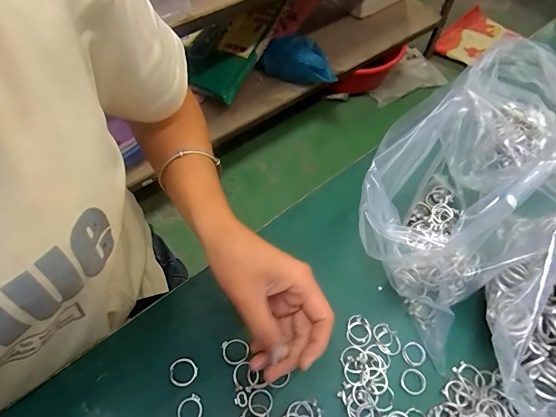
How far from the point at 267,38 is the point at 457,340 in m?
1.101

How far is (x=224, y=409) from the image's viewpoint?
29.3 centimetres

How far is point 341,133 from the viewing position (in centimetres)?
139.9

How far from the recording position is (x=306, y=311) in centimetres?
27.5

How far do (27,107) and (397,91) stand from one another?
151.7cm

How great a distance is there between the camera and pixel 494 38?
65.35 inches

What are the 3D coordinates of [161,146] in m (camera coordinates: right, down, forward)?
(-0.111, -0.059, 0.348)

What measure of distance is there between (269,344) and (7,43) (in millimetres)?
231

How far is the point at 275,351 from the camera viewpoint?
258mm

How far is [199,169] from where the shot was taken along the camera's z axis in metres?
0.335

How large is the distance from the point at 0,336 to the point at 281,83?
47.56 inches

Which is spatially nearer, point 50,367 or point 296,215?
point 50,367

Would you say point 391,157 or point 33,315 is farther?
point 391,157

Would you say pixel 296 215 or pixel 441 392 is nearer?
pixel 441 392

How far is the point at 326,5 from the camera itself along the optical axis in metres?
1.485

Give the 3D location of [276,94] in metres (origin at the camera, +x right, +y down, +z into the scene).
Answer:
(-0.005, -0.401, 1.285)

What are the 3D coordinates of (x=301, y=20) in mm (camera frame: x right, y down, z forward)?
(90, -720, 1392)

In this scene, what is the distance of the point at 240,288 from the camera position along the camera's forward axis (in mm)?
261

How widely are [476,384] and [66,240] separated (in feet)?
1.105

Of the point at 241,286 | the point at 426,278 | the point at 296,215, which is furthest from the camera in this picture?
the point at 296,215

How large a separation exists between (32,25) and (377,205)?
248 mm

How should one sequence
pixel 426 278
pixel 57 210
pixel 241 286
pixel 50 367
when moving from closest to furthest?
pixel 57 210 → pixel 241 286 → pixel 50 367 → pixel 426 278

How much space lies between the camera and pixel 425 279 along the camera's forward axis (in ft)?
1.134
